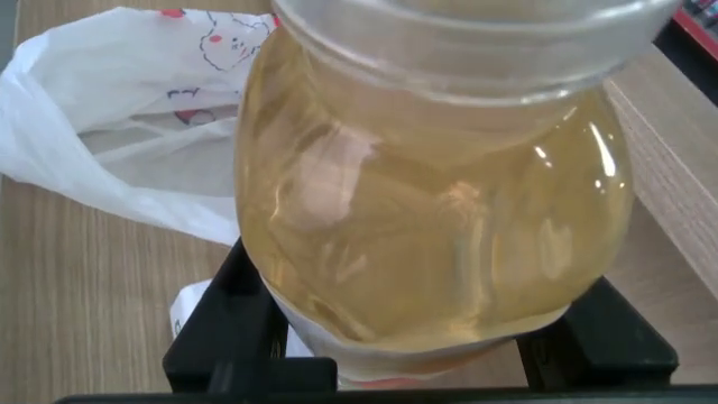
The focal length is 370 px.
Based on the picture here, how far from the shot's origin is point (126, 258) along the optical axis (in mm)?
272

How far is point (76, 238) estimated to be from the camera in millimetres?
264

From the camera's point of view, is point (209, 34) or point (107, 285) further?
point (209, 34)

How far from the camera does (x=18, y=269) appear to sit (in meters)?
0.238

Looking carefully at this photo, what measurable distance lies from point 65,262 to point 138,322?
0.066m

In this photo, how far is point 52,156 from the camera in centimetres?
24.6

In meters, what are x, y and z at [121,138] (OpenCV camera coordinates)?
(-0.212, -0.055, 0.326)

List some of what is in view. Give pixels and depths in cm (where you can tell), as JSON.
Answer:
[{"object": "bag", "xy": [123, 124], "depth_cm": 32.6}, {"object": "bottle", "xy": [426, 202]}]

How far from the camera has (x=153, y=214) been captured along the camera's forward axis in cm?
26.5

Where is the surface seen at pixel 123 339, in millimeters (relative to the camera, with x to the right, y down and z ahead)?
(-158, 95, 245)

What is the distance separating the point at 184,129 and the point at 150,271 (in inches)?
5.72

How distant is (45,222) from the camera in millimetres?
259

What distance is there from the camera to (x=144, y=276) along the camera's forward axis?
27.1 cm

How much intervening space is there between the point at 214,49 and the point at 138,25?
0.072m

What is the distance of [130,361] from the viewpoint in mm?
240

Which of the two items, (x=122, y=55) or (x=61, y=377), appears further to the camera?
(x=122, y=55)

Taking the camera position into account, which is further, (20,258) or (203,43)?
(203,43)

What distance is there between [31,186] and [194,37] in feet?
0.583
